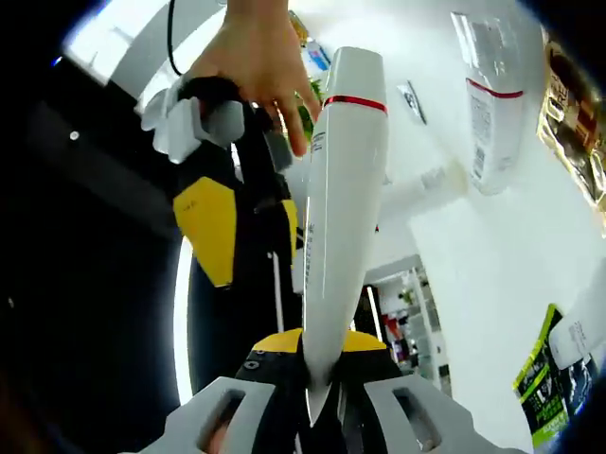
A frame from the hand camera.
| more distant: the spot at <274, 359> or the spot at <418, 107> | the spot at <418, 107> |
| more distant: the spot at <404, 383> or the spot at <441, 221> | the spot at <441, 221> |
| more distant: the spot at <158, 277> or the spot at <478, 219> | the spot at <158, 277> |
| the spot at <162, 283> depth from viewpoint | 154.2 centimetres |
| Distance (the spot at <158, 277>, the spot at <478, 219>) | 221.3 centimetres |
